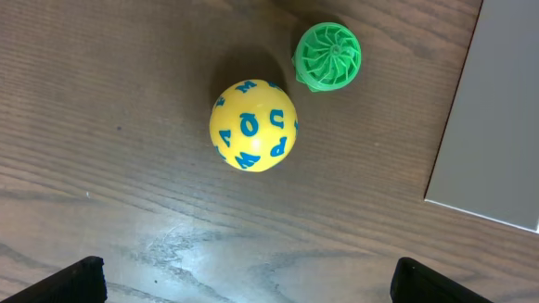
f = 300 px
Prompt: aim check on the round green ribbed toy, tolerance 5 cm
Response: no

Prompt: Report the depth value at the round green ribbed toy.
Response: around 22.7 cm

